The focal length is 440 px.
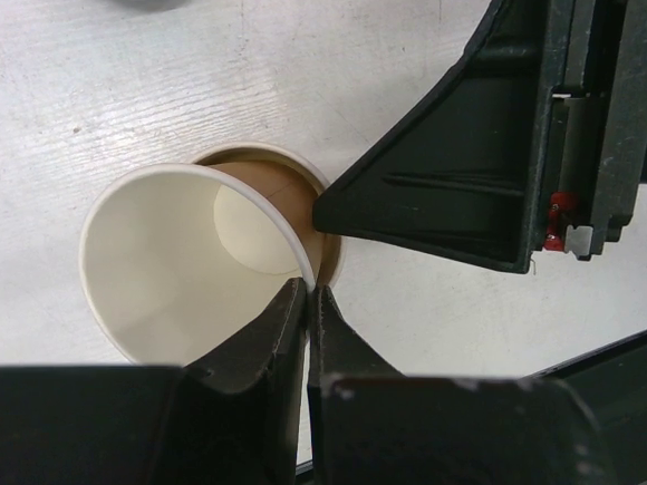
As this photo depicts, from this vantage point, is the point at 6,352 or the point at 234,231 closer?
the point at 234,231

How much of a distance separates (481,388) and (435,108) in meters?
0.118

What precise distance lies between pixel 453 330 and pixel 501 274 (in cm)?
5.7

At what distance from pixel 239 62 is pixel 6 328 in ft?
0.723

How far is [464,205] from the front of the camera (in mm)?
139

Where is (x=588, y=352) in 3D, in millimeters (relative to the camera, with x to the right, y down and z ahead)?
(224, 93, 367)

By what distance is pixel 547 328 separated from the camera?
0.353 meters

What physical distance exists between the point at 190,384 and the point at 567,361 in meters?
0.401

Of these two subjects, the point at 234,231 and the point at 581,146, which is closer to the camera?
the point at 581,146

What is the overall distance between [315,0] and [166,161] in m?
0.138

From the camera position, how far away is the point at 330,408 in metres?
0.032

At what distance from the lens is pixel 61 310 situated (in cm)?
27.5

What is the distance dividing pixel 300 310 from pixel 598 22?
106 millimetres

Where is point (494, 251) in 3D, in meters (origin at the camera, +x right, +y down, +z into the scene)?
(0.052, 0.003, 0.132)

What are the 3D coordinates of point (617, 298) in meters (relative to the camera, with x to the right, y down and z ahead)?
(0.245, 0.047, 0.362)

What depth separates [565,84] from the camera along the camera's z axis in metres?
0.112

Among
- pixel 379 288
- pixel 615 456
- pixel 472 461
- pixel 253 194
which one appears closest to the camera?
pixel 472 461

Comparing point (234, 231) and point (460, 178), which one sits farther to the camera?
point (234, 231)

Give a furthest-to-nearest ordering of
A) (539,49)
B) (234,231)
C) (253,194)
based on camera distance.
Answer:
1. (234,231)
2. (253,194)
3. (539,49)

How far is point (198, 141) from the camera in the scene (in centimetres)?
27.6

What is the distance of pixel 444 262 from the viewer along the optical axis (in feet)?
1.066

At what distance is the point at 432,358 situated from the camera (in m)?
0.336

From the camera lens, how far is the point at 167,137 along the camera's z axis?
27.2cm
